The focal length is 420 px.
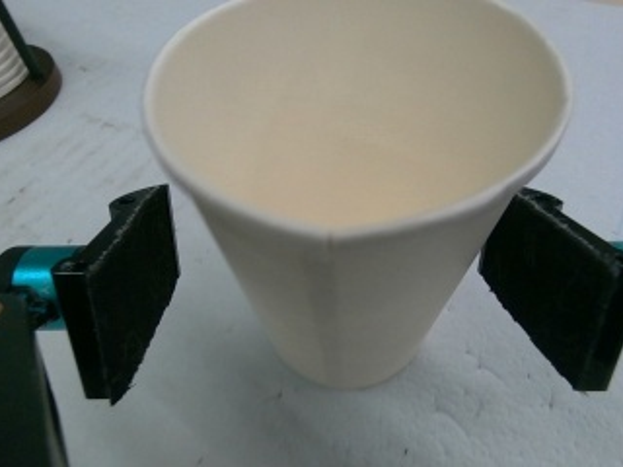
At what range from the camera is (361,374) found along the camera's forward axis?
0.115 m

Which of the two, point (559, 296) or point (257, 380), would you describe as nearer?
point (559, 296)

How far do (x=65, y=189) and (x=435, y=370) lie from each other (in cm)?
17.6

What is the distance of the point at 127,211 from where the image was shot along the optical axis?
8.7 centimetres

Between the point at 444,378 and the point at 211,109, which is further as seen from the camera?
the point at 444,378

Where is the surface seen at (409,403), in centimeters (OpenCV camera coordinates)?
(2.8, 5.0, 12.4)

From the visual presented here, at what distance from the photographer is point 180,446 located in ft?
0.392

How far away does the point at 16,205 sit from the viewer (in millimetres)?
188

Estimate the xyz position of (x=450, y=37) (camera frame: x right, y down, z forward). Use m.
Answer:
(0.027, -0.038, 0.082)

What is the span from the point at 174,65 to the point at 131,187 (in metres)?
0.123

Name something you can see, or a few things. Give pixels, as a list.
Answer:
- single white paper cup [351,224]

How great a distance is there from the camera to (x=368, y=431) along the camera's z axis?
0.393 ft

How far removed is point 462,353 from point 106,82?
24.6 cm

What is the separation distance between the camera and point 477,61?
0.080 m

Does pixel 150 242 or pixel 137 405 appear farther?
pixel 137 405

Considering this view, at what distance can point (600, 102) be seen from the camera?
0.684 ft

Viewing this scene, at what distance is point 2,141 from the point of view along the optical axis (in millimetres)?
221

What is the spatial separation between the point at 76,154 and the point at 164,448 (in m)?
0.156
